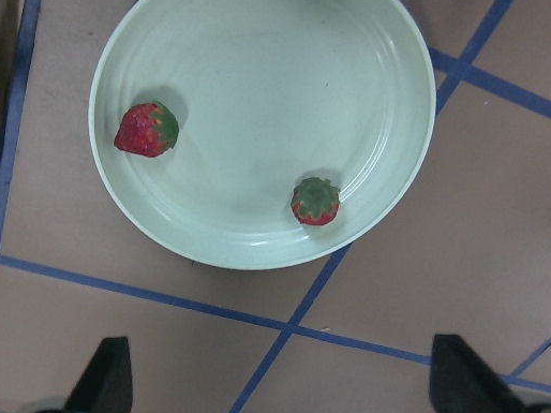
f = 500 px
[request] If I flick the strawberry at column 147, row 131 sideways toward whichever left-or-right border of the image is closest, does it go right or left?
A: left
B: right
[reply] A
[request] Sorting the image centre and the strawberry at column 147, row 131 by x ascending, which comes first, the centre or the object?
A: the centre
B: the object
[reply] B
